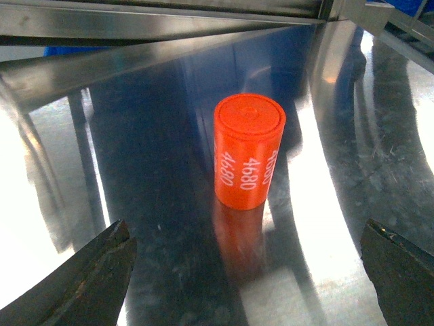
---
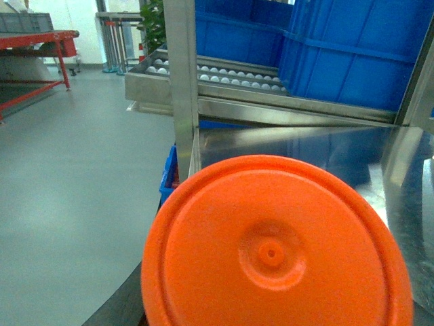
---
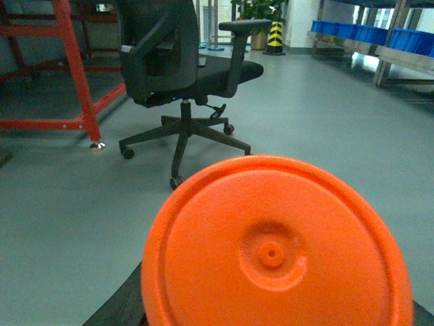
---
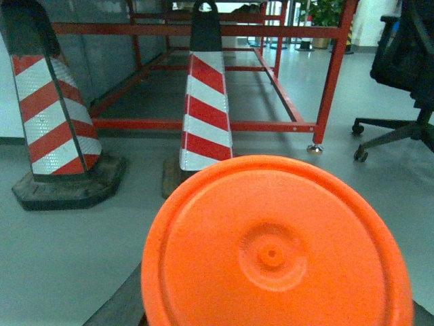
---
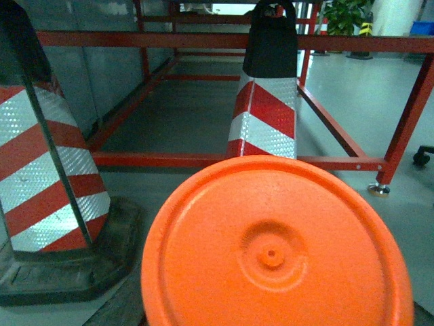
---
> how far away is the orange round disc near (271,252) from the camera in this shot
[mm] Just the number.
68
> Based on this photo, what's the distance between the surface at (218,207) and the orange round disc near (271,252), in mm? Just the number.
18
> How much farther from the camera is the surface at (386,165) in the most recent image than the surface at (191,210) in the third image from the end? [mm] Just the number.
949
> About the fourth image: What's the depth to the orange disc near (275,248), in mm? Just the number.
69
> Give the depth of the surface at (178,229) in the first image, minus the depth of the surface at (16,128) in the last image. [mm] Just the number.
-322
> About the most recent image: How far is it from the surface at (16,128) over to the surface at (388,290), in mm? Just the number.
669
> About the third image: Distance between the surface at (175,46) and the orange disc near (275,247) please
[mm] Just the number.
1026
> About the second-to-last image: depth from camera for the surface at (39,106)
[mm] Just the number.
876
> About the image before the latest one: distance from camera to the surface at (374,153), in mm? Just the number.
1398
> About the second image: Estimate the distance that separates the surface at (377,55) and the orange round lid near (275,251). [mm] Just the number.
850
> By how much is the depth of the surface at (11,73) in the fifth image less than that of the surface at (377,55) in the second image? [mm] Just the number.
226
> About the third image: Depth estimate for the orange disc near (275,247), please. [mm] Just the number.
65
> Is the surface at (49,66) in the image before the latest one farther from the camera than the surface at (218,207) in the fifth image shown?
Yes
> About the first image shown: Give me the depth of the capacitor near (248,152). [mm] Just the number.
181
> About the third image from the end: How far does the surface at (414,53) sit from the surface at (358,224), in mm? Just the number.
2502
